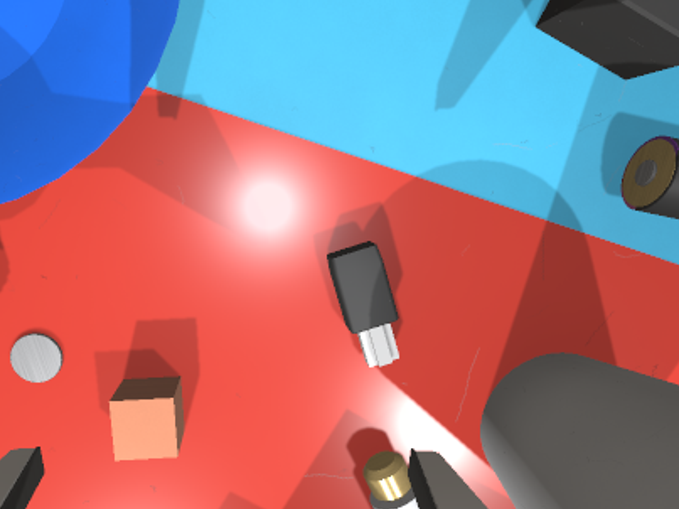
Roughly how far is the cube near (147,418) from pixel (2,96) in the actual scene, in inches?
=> ~4.7 inches
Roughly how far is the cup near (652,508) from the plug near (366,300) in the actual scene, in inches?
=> ~3.9 inches
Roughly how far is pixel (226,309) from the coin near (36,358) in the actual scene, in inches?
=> ~2.9 inches
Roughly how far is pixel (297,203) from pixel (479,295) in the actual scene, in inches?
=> ~3.1 inches
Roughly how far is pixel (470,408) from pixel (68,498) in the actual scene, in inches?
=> ~6.4 inches
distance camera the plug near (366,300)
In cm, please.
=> I'd estimate 19.6 centimeters.
